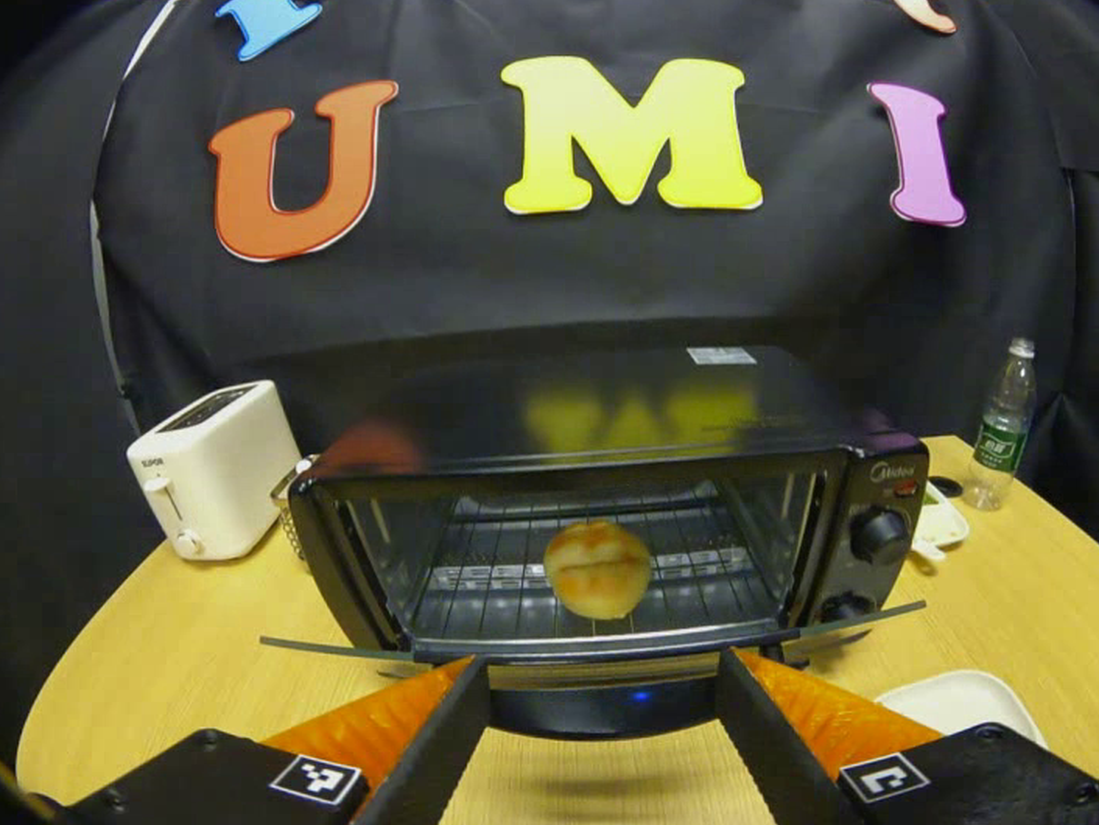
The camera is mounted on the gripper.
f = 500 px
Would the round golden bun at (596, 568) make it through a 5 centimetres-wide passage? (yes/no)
No.
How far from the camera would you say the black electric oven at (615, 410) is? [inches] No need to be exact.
10 inches.
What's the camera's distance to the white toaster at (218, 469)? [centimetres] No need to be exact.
It's about 37 centimetres away.
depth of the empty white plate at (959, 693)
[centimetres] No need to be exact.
It's about 24 centimetres away.
